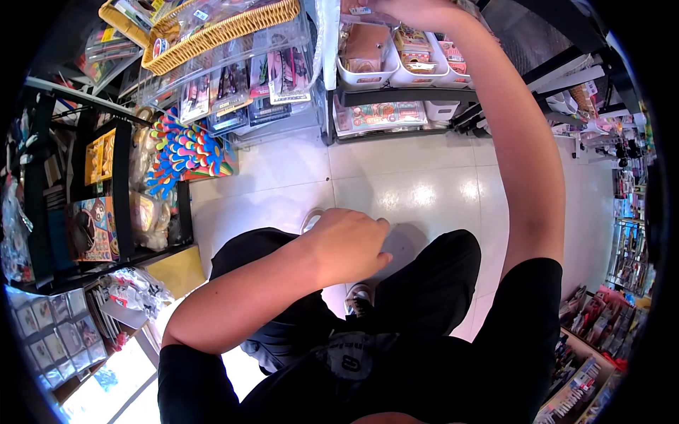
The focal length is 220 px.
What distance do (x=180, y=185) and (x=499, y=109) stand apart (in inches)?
35.38

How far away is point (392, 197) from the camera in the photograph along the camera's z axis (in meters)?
0.76

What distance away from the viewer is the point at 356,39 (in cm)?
23.3

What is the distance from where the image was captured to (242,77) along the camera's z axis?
33.2cm

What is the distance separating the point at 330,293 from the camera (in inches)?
31.39

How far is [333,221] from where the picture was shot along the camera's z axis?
0.24 metres

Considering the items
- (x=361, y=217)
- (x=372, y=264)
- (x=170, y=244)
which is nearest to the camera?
(x=372, y=264)

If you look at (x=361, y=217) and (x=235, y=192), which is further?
(x=235, y=192)

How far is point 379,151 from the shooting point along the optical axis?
744mm

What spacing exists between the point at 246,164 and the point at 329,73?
588 millimetres

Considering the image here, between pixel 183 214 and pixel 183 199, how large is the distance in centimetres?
5.8

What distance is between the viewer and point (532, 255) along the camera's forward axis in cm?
16.0

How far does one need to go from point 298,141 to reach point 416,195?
47.2 centimetres

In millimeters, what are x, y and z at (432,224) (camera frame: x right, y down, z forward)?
(395, 37, 776)

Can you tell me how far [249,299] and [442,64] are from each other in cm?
45.5

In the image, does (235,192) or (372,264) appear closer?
(372,264)

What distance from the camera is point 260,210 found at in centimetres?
77.7

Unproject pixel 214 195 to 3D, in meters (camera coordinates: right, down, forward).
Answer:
(-0.451, -0.075, 0.760)

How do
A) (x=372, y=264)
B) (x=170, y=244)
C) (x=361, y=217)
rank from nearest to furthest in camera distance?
(x=372, y=264), (x=361, y=217), (x=170, y=244)

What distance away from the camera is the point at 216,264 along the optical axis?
285 mm

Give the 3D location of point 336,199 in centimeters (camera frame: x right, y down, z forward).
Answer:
(2.1, -5.4, 76.2)

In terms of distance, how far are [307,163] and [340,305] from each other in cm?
53.3
